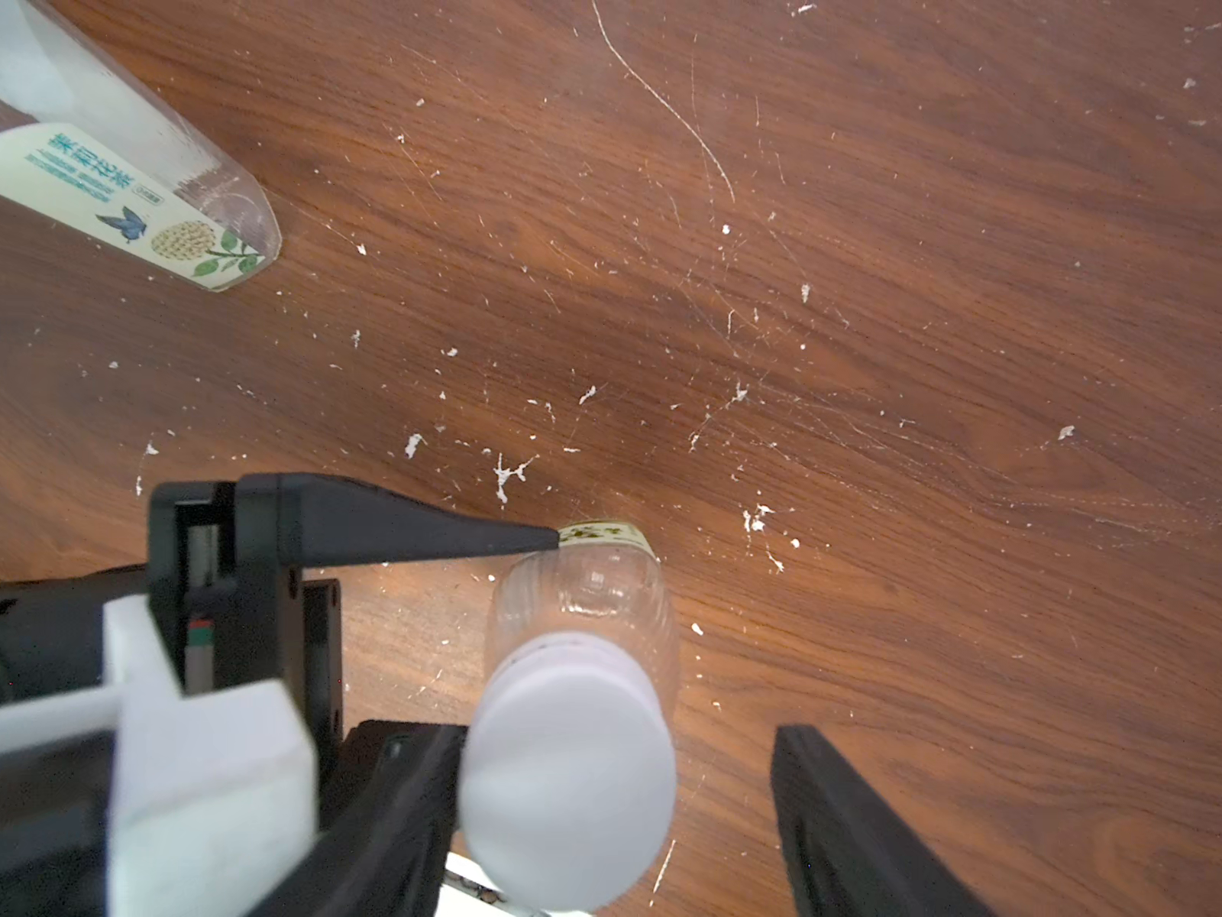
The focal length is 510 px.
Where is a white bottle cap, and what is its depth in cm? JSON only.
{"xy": [566, 781], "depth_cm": 8.5}
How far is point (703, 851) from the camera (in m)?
0.291
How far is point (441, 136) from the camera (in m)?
0.316
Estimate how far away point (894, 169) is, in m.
0.313
